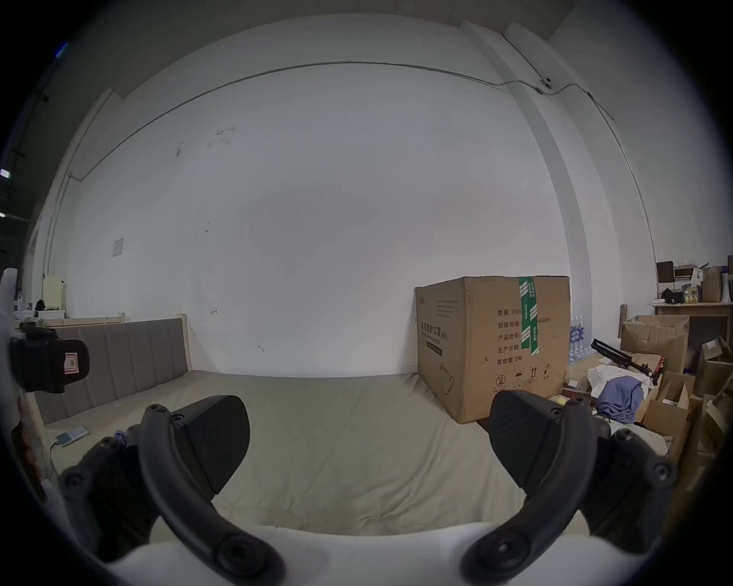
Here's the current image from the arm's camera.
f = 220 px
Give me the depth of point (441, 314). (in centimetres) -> About 83.8 cm
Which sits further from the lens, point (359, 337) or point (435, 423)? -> Point (359, 337)
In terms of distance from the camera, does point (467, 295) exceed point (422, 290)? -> No
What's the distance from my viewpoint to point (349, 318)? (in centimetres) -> About 122.7 cm
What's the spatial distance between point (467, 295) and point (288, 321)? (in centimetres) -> About 97.6 cm
